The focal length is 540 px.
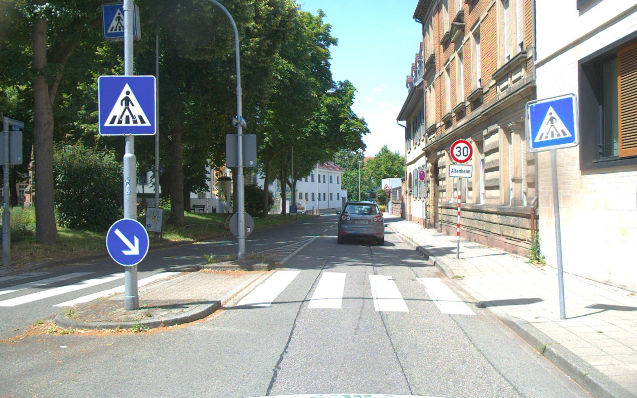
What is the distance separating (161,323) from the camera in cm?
647

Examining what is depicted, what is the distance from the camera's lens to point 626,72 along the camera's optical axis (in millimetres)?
9339

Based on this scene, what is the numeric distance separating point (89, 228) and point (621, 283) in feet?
61.2

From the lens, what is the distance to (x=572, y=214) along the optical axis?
1104cm

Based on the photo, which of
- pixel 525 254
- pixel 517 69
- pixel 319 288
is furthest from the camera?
pixel 517 69

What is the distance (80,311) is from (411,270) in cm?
795

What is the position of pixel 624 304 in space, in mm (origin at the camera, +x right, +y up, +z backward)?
(4494, -1546, -8011)

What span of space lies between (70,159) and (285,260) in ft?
41.9

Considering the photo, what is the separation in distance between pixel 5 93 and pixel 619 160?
603 inches

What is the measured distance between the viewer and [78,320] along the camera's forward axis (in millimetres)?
6588

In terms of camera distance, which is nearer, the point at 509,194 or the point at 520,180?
the point at 520,180

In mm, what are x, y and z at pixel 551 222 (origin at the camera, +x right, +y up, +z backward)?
(5117, -570, -12012)

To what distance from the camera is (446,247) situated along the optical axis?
692 inches

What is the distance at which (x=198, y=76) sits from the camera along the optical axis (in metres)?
23.2

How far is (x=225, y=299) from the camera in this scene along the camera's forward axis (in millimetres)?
8371

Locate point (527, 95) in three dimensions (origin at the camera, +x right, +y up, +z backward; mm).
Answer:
(5121, 2408, -13443)

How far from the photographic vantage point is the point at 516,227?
47.9ft

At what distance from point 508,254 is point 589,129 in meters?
4.95

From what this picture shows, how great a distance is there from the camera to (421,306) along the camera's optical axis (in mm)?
8194

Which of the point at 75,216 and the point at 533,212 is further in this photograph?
the point at 75,216

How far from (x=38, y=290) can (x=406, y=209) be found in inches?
1419

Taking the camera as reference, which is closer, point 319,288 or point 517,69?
point 319,288

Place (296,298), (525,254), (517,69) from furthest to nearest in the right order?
(517,69) > (525,254) > (296,298)
